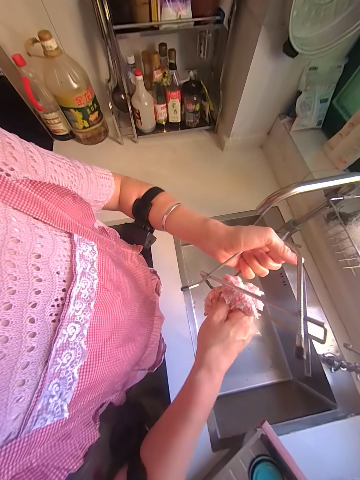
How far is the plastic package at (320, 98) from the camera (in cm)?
63.5
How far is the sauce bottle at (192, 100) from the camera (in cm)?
77.7
